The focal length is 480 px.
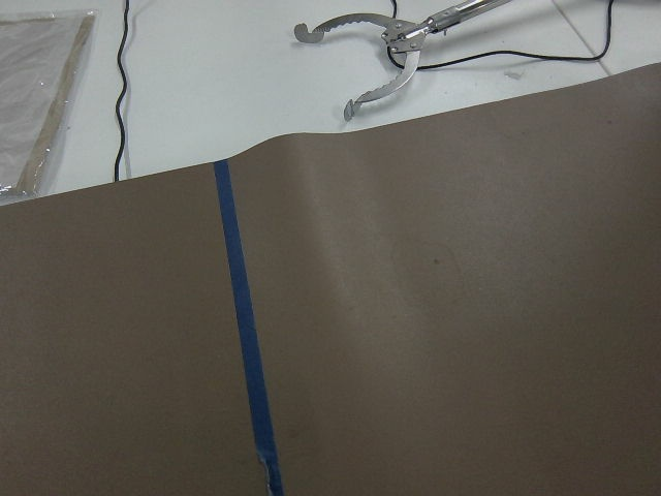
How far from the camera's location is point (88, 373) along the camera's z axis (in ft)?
0.895

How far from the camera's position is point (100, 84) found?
0.540 meters

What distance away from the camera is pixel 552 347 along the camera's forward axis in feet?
0.879

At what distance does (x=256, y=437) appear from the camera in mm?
252

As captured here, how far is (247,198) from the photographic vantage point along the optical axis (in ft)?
1.068

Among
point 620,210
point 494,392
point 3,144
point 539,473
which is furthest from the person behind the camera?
point 3,144

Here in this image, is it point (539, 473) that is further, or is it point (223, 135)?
point (223, 135)

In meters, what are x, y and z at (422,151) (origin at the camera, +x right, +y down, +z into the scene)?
(0.065, -0.070, 0.339)

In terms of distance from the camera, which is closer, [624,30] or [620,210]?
[620,210]

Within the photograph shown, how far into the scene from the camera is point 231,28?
57.8 centimetres

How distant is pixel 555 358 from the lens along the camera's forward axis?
265 millimetres

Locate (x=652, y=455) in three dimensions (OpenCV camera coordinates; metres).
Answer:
(0.161, 0.102, 0.239)

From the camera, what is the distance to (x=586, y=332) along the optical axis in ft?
0.890

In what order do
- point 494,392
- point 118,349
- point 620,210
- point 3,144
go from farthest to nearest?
point 3,144 > point 620,210 > point 118,349 > point 494,392

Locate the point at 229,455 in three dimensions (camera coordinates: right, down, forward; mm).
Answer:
(-52, 106, 248)

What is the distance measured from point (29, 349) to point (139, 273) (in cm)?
7.5

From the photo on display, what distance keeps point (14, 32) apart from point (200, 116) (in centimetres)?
28.6

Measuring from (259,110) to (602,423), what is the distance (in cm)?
41.7

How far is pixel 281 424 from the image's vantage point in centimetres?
25.4

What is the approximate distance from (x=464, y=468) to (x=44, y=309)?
0.258 m

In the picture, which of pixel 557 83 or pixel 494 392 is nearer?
pixel 494 392

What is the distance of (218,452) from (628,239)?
27.2cm

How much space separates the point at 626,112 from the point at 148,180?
34.8 cm
